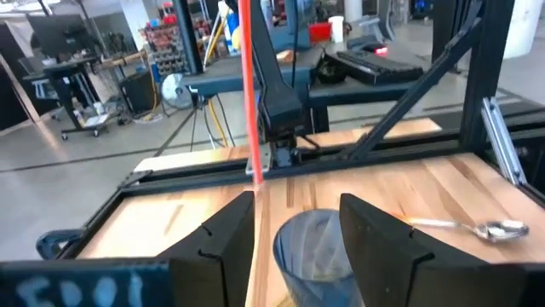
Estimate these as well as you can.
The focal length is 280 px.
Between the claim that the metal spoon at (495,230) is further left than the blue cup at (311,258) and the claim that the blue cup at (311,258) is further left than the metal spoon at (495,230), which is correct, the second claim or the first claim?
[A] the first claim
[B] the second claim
B

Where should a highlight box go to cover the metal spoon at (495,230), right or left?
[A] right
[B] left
A

